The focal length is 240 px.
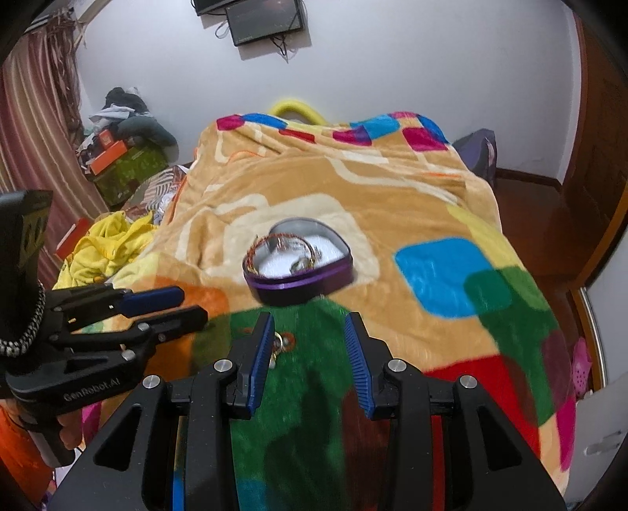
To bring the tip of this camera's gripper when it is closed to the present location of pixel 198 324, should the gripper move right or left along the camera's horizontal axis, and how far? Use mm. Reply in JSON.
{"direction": "left", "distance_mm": 75}

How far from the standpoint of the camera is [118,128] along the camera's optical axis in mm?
1067

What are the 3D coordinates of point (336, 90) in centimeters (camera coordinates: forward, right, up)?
(111.9, 17.5, 95.5)

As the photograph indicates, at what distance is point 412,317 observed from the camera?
0.183 meters

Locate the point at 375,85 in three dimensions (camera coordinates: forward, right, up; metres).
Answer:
(1.053, 0.384, 0.968)

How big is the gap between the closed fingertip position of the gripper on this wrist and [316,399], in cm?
6.7

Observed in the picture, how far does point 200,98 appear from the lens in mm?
1215

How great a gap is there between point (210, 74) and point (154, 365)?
1611 mm

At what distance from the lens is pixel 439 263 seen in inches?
8.57

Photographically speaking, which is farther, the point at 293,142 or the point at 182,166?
the point at 182,166

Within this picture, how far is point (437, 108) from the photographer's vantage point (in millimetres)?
1058

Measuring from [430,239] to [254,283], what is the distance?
0.626 feet

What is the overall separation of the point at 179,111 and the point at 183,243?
5.147ft

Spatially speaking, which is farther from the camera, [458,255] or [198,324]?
[458,255]

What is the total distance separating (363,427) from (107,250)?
71.9 centimetres

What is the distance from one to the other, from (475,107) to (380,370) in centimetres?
163.2

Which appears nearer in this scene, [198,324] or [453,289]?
[198,324]

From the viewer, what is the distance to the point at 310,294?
21.3cm

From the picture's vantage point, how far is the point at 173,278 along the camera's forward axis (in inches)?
9.65

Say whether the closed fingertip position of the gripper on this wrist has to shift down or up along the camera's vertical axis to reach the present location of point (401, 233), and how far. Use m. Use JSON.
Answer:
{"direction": "up", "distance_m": 0.066}

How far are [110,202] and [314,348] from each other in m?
1.983

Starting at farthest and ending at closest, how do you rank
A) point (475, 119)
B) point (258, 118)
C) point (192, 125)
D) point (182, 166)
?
point (192, 125)
point (475, 119)
point (182, 166)
point (258, 118)

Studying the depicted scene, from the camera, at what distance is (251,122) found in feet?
2.013

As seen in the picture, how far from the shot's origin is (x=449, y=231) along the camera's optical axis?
0.244m

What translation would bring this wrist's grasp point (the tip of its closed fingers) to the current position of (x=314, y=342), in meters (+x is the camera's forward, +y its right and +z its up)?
(0.057, 0.006, -0.030)

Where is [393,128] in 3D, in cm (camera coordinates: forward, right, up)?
(59.2, 25.3, 37.8)

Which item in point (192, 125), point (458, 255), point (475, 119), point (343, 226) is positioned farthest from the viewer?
point (192, 125)
